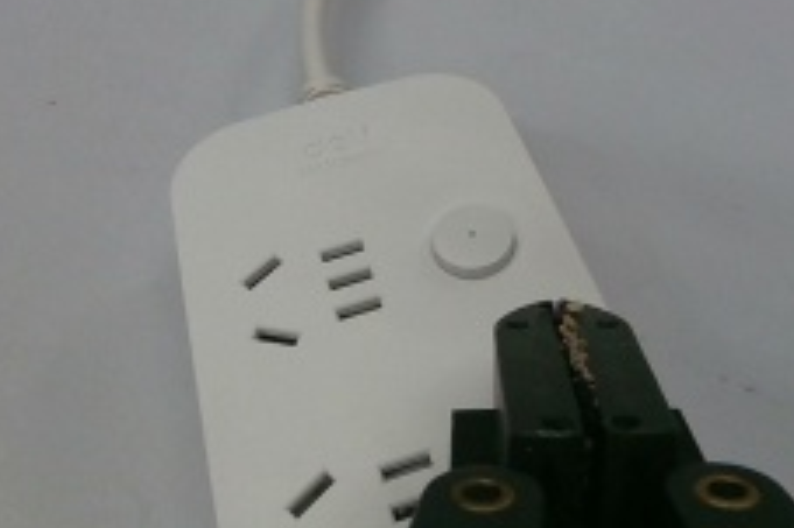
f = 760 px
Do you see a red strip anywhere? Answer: No
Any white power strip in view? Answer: Yes
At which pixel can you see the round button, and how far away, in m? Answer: <473, 239>, 0.128 meters
